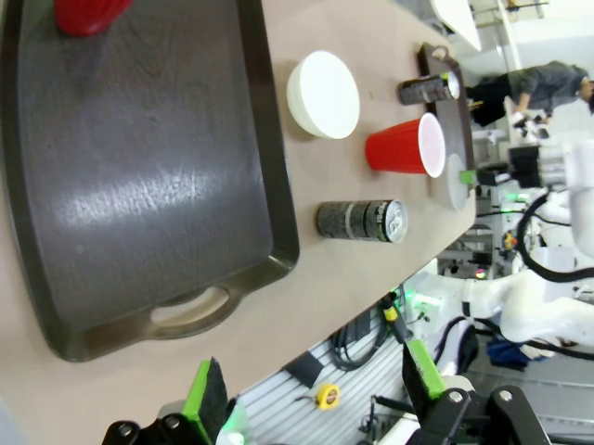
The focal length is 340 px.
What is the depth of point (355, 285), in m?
0.52
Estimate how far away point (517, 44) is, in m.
3.01
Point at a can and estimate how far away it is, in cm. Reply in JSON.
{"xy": [380, 222], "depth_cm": 37.6}
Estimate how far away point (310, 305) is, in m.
0.45
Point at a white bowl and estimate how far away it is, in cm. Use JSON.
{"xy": [322, 93], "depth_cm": 38.5}
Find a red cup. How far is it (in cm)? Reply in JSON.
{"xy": [411, 147], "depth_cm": 45.5}
